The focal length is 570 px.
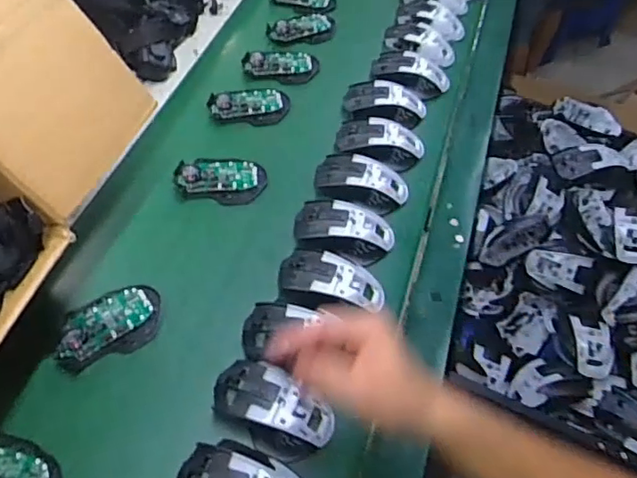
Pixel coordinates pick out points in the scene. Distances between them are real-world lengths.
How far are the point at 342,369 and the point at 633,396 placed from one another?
1.653 ft

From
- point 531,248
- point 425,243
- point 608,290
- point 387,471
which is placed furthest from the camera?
point 531,248

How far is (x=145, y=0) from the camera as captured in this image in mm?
871

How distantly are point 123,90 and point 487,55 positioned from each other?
595mm

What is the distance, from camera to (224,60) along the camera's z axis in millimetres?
858

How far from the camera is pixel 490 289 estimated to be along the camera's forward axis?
2.863 feet

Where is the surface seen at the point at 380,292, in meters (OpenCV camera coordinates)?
(0.068, 0.057, 0.633)

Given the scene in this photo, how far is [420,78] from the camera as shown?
2.718 ft

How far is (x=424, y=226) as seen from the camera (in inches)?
27.96

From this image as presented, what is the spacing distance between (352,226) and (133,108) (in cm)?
27.6

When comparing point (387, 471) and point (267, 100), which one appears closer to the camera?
point (387, 471)

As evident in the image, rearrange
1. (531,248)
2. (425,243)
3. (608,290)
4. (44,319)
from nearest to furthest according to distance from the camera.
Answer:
(44,319) < (425,243) < (608,290) < (531,248)

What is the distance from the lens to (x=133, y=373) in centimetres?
57.5

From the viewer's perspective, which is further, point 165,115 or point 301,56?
point 301,56

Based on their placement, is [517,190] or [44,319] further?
[517,190]

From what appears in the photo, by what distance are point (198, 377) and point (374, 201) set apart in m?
0.295

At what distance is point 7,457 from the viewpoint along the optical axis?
0.512m

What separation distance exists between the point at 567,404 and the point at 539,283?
168mm

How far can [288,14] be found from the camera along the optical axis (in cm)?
95.0

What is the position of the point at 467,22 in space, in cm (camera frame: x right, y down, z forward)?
(25.3, -36.9, 95.5)

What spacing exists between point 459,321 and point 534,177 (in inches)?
10.09

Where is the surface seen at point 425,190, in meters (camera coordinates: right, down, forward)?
(0.137, -0.063, 0.736)

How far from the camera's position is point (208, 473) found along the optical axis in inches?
19.67
